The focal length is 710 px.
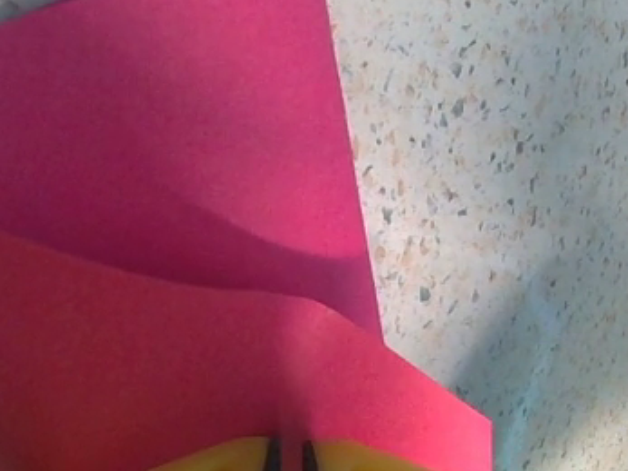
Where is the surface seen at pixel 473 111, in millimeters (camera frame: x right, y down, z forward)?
(30, -23, 133)

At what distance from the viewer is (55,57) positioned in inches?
2.55

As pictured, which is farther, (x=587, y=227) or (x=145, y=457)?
(x=587, y=227)

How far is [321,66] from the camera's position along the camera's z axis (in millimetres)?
91

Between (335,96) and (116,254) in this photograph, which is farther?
(335,96)

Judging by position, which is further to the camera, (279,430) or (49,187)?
(279,430)

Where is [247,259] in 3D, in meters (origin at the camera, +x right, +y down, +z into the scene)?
(-0.009, 0.003, 0.089)

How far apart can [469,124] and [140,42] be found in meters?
0.078

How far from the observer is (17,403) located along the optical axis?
70 mm

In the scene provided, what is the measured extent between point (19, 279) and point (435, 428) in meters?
0.091

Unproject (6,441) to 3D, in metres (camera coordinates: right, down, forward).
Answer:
(-0.031, 0.021, 0.071)

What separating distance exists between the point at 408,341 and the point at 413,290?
10 mm

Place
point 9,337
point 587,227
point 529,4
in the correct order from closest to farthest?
point 9,337, point 529,4, point 587,227

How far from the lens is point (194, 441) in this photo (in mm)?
86

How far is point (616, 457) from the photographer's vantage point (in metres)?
0.281

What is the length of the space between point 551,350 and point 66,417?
0.501 ft

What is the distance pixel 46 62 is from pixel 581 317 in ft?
0.594

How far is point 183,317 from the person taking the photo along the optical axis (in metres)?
0.080

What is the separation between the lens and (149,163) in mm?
75

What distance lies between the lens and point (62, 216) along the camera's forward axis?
0.069m

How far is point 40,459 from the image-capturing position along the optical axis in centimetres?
7.4

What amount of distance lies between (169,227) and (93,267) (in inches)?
0.42

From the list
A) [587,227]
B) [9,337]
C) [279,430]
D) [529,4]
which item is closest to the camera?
[9,337]
